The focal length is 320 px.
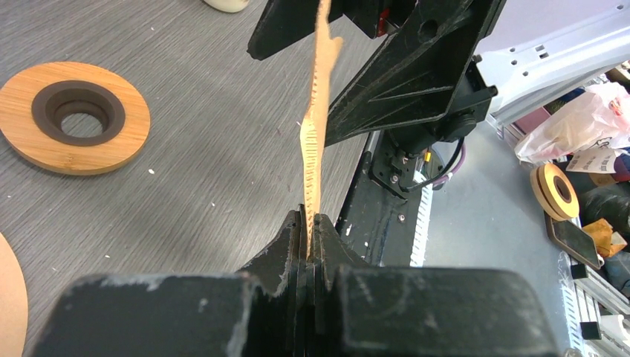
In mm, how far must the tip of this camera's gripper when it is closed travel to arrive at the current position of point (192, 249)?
175

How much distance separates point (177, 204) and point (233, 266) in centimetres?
7.6

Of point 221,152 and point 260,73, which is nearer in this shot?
point 221,152

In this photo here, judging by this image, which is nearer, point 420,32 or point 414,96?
point 420,32

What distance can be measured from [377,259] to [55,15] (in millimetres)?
418

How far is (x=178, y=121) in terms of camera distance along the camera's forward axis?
32.4cm

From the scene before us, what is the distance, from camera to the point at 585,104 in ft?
2.007

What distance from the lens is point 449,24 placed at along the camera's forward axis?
13.5 centimetres

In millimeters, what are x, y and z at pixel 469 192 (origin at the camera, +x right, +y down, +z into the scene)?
(267, 22, 555)

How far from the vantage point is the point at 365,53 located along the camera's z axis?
562 mm

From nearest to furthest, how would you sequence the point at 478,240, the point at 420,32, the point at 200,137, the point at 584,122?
the point at 420,32 < the point at 200,137 < the point at 478,240 < the point at 584,122

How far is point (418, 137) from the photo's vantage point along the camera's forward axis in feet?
1.494

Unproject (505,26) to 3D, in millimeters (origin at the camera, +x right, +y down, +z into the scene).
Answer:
(368, -296, 615)

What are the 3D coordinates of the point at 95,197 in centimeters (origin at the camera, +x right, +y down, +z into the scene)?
(-17.8, 1.5, 25.8)

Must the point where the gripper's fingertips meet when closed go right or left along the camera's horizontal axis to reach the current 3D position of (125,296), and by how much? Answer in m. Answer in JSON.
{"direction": "left", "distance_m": 0.016}

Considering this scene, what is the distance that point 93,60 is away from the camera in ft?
0.993

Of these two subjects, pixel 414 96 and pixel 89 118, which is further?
pixel 89 118

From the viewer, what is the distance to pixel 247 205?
327 mm

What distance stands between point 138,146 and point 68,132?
5.9 centimetres

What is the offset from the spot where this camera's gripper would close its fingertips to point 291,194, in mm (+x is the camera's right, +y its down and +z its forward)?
(-23, -1, 212)

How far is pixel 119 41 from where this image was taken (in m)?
0.325

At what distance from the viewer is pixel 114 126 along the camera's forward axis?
264mm

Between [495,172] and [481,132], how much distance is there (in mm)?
95

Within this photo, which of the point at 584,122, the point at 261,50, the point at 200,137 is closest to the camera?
the point at 261,50

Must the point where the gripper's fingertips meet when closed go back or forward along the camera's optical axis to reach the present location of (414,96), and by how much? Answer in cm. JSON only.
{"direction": "forward", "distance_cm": 3.8}

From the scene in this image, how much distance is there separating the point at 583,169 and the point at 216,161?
0.750m

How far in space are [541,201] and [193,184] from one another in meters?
0.676
